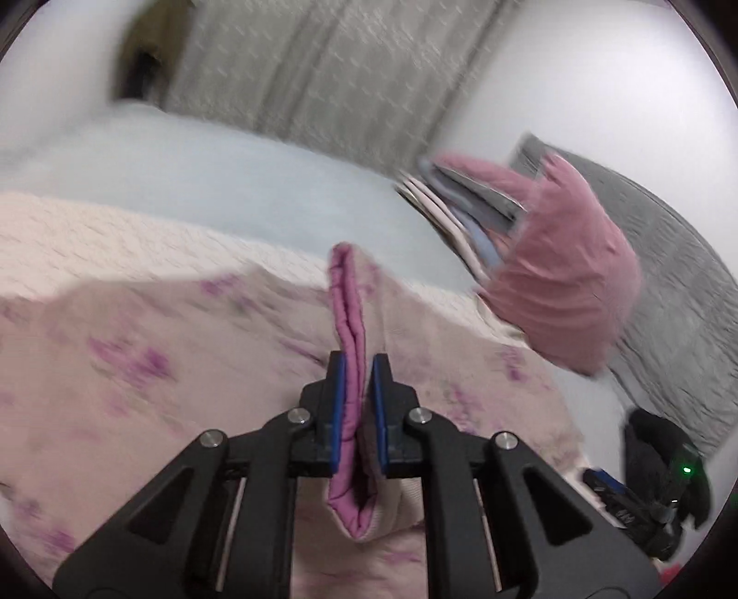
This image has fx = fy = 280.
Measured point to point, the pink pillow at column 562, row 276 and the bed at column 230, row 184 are 74 cm apart.
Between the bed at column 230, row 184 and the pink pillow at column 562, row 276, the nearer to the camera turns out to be the pink pillow.
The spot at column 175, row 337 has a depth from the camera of 22 cm.
